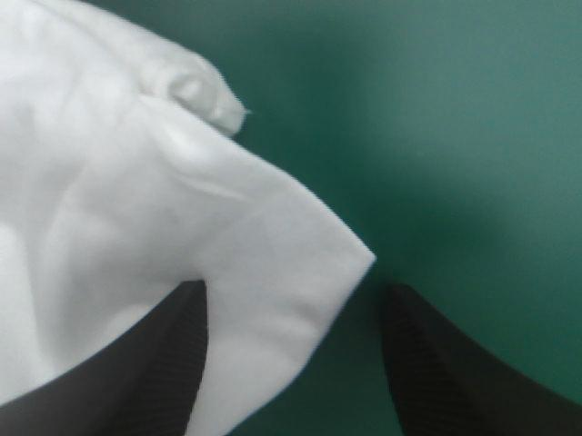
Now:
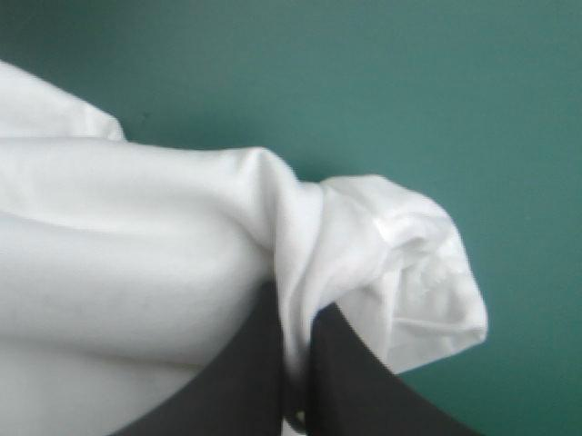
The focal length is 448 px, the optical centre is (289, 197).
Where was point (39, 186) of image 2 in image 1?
out of view
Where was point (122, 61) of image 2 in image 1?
out of view
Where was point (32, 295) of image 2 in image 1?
out of view
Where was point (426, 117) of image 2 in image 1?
[260, 36]
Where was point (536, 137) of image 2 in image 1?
[436, 36]
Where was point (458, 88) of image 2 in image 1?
out of view
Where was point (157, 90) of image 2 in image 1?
out of view
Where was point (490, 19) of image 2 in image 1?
out of view
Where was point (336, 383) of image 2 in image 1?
on the gripper
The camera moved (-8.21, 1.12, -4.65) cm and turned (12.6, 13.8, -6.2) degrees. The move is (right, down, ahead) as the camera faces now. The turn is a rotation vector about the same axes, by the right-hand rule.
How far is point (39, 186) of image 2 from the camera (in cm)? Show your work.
In image 1: out of view, so can't triangulate
Depth ≈ 12.3 cm
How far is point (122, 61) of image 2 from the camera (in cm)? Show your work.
In image 1: out of view, so can't triangulate
Depth ≈ 14.7 cm
